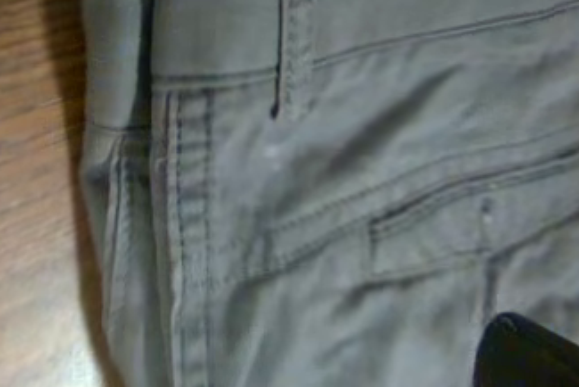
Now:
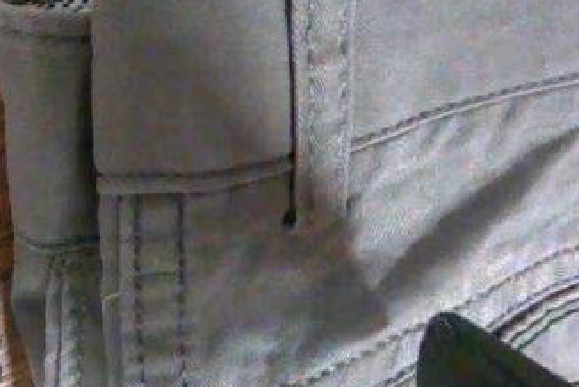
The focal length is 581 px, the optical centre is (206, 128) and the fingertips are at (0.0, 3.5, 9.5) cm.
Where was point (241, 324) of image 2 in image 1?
[242, 183]
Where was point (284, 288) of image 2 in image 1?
[269, 159]
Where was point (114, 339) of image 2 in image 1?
[161, 190]
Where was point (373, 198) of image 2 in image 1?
[325, 103]
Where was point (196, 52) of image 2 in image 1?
out of view
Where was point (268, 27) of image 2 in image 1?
out of view
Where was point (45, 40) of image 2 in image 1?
out of view
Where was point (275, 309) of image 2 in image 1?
[262, 174]
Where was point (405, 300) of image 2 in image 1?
[343, 178]
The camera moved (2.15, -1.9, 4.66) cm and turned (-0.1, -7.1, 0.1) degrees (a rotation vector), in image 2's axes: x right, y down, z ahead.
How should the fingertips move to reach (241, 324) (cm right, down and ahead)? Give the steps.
Match in image 1: (242, 183)
Lens distortion: small
Corrected for the turn = (242, 183) rotated by (0.1, 7.1, -0.1) degrees = (315, 183)
Parallax in y = 183 − 324 = -141 px
Pixels from centre = 183 − 128 = 55 px
Depth = (focal length × move down − pixels from centre × move ahead) ÷ parallax = (581 × (-1.9) − 55 × 4.66) ÷ (-141) = (-1103.9 − 256.3) ÷ (-141) = -1360.2 ÷ (-141) = 9.6 cm
Right of the camera = (x − centre x) × depth ÷ focal length = (241 − 206) × 9.6 ÷ 581 = 0.6 cm
Down from the camera = (y − centre y) × depth ÷ focal length = (324 − 128) × 9.6 ÷ 581 = 3.2 cm
Offset = (right, down, depth) − fingertips = (0.6, 3.2, 9.6) − (0.0, 3.5, 9.5) = (0.6, -0.3, 0.1) cm
If I closed now, would that point be between the fingertips? yes
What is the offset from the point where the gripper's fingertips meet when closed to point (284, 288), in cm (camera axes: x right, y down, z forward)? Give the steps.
Match in image 1: (269, 159)
Lens distortion: small
Corrected for the turn = (269, 159) rotated by (0.1, 7.1, -0.1) degrees = (343, 158)
Parallax in y = 158 − 288 = -130 px
Pixels from centre = 158 − 128 = 30 px
Depth = (focal length × move down − pixels from centre × move ahead) ÷ parallax = (581 × (-1.9) − 30 × 4.66) ÷ (-130) = (-1103.9 − 139.8) ÷ (-130) = -1243.7 ÷ (-130) = 9.6 cm
Right of the camera = (x − centre x) × depth ÷ focal length = (284 − 206) × 9.6 ÷ 581 = 1.3 cm
Down from the camera = (y − centre y) × depth ÷ focal length = (288 − 128) × 9.6 ÷ 581 = 2.6 cm
Offset = (right, down, depth) − fingertips = (1.3, 2.6, 9.6) − (0.0, 3.5, 9.5) = (1.3, -0.9, 0.1) cm
If I closed now, would that point be between the fingertips? yes
